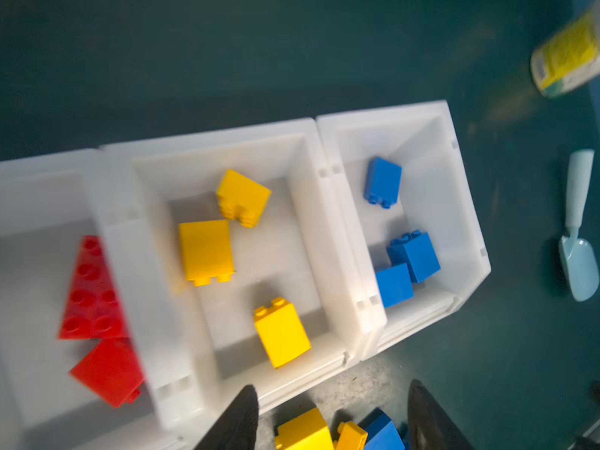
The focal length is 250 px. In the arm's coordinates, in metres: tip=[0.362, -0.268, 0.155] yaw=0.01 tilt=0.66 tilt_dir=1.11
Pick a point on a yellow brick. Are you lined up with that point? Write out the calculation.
Yellow brick: at (278, 324)
Going straight down, the gripper lands at: (283, 327)
Error right in the image: about -0.004 m
Error up in the image: about 0.002 m
Image right, in the arm's axes = (cos(yaw), sin(yaw)) = (cos(0.01), sin(0.01)) = (1.000, 0.010)
Image up, in the arm's axes = (-sin(yaw), cos(yaw)) = (-0.010, 1.000)
Move = error right * image right + error up * image up = -0.004 * (1.000, 0.010) + 0.002 * (-0.010, 1.000) = (-0.004, 0.002) m
New position = tip + move = (0.362, -0.268) + (-0.004, 0.002) = (0.358, -0.266) m
Length of the move = sqrt((-0.004)^2 + 0.002^2) = 0.004 m
Lined up (within 0.02 m)? 0.004 < 0.02, so yes
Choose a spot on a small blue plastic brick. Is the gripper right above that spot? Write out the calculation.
Small blue plastic brick: at (383, 171)
Going straight down, the gripper lands at: (283, 327)
Error right in the image: about 0.100 m
Error up in the image: about 0.134 m
Image right, in the arm's axes = (cos(yaw), sin(yaw)) = (cos(0.01), sin(0.01)) = (1.000, 0.010)
Image up, in the arm's axes = (-sin(yaw), cos(yaw)) = (-0.010, 1.000)
Move = error right * image right + error up * image up = 0.100 * (1.000, 0.010) + 0.134 * (-0.010, 1.000) = (0.099, 0.135) m
New position = tip + move = (0.362, -0.268) + (0.099, 0.135) = (0.461, -0.133) m
Length of the move = sqrt(0.099^2 + 0.135^2) = 0.167 m
Lined up (within 0.02 m)? 0.167 >= 0.02, so no
